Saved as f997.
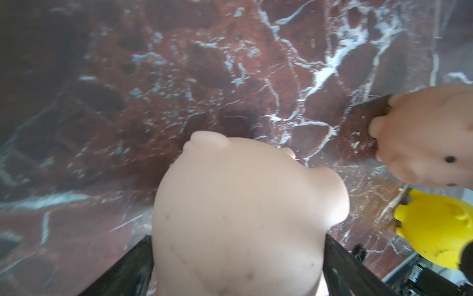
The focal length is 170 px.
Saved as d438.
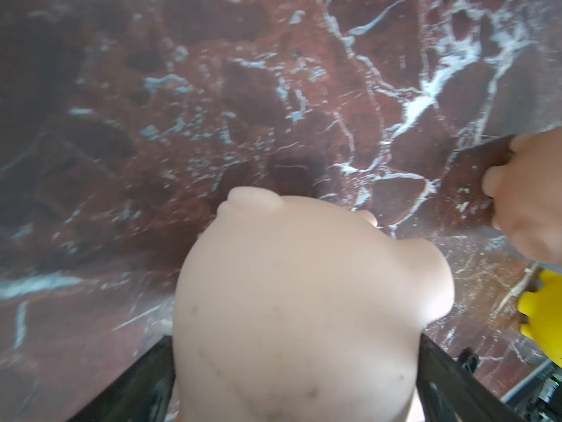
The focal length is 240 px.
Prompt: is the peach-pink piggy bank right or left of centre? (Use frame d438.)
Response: Right

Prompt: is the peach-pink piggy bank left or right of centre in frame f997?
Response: Right

